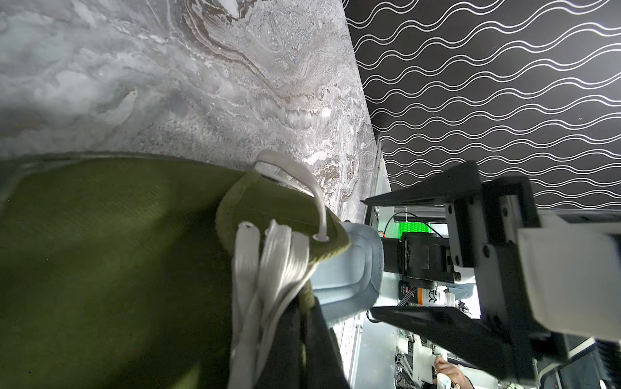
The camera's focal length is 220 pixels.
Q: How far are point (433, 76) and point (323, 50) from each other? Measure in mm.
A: Close to 294 mm.
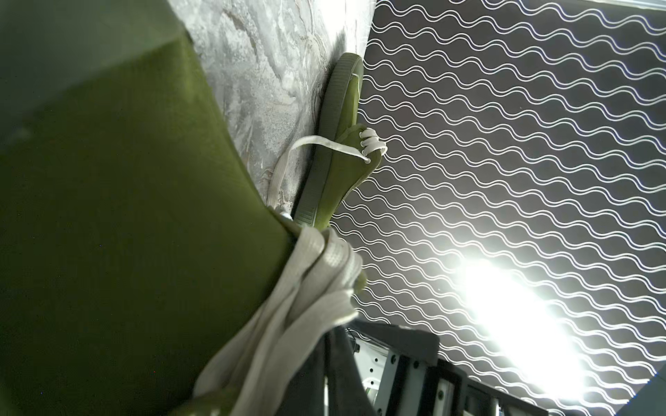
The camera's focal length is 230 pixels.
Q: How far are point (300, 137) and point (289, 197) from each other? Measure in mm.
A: Close to 72 mm.
